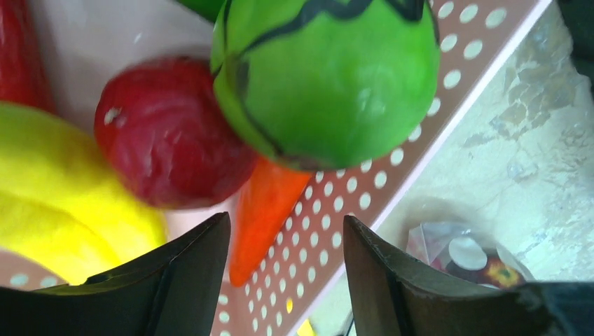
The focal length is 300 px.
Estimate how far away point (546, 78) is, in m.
0.253
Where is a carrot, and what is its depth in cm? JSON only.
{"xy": [271, 192], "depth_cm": 19.2}
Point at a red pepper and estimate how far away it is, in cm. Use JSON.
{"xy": [25, 90], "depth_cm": 13.7}
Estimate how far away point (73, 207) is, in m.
0.142
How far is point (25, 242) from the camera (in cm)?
14.0
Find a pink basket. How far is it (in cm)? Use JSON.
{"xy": [104, 34], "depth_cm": 14.9}
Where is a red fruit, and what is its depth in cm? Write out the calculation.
Position in the image: (178, 155)
Edge pixels: (132, 66), (207, 205)
Size in pixels = sqrt((207 - 132)**2 + (205 - 66)**2) = 158 px
Physical size ~ 6.7 cm
Distance from the camera = focal length * physical size / size in pixels = 300 * 6.7 / 158 = 12.7 cm
